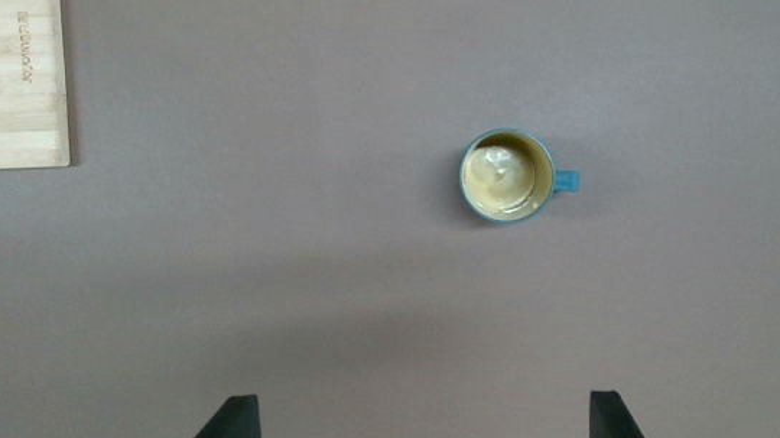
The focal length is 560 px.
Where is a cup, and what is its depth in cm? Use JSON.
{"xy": [509, 175], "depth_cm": 56.5}
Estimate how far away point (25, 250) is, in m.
0.568
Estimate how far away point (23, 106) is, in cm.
55.2
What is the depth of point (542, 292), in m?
0.570
